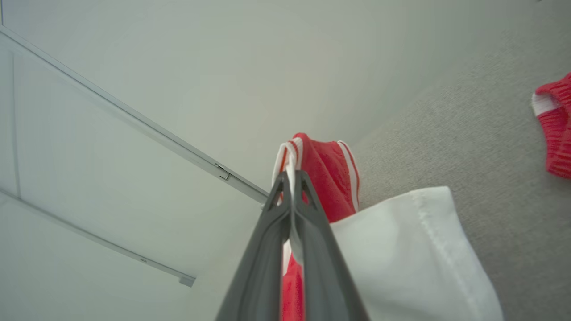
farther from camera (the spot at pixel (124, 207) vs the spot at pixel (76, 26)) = The spot at pixel (124, 207).
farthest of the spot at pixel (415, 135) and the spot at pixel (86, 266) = The spot at pixel (86, 266).
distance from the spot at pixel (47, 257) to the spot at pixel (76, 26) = 110.3 cm.
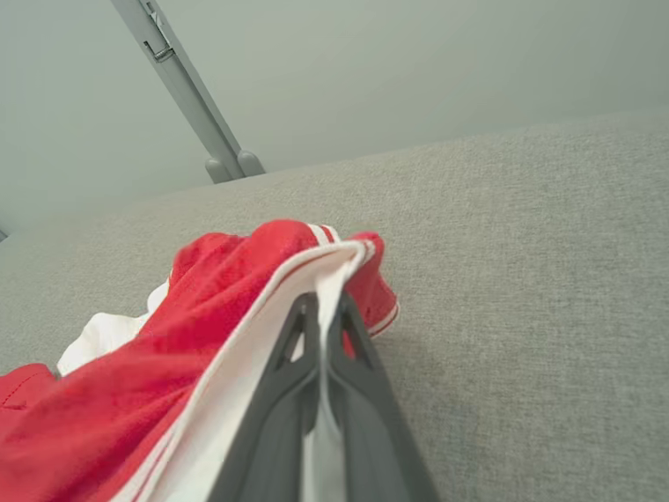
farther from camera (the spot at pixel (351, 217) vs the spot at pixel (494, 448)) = The spot at pixel (351, 217).
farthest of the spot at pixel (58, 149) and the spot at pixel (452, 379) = The spot at pixel (58, 149).
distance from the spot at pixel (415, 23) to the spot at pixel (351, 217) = 35.2 cm.
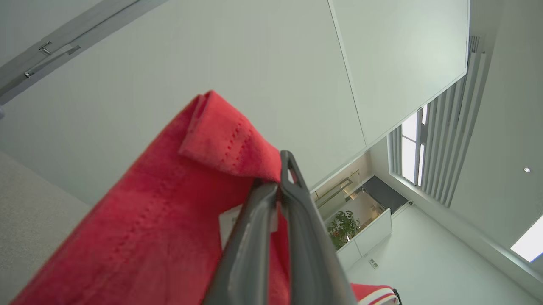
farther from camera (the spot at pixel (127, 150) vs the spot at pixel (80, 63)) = The spot at pixel (127, 150).
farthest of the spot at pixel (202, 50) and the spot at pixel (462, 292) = The spot at pixel (462, 292).
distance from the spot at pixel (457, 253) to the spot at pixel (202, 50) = 403.1 cm.
